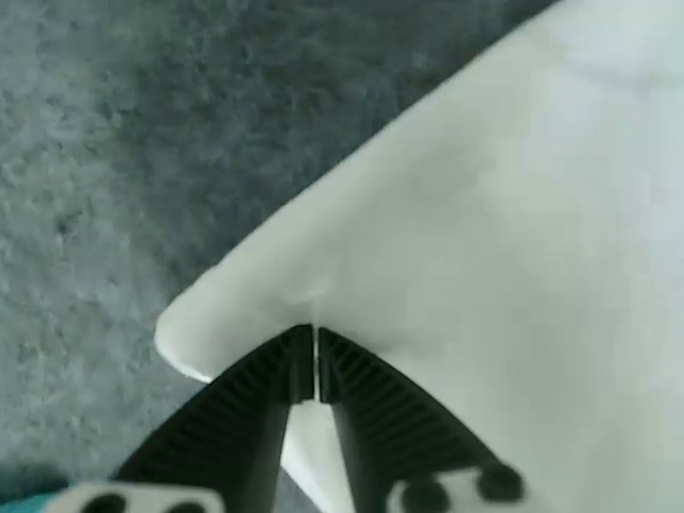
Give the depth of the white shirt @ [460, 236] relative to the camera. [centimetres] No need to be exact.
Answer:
11cm.
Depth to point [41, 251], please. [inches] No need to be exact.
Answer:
5in.
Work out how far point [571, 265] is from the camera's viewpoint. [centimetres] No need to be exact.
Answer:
12cm.
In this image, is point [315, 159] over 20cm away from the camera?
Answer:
No.
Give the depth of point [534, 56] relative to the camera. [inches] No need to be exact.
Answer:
4in.
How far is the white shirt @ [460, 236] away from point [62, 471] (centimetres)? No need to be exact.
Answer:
13cm.
